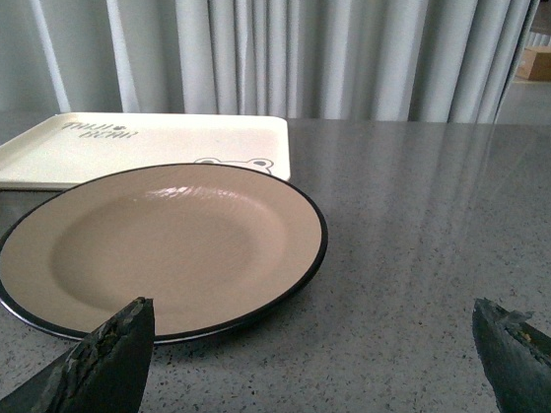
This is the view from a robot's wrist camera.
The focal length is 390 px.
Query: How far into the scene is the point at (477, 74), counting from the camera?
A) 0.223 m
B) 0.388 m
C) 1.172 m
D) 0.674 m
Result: D
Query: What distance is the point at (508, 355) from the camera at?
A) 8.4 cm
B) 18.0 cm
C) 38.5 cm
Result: A
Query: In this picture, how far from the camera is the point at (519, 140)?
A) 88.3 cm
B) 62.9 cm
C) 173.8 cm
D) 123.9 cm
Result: B
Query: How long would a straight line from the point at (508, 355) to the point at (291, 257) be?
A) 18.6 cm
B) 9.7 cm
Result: A
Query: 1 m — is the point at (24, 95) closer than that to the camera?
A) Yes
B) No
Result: A
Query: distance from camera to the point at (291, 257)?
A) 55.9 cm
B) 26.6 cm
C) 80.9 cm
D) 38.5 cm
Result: B
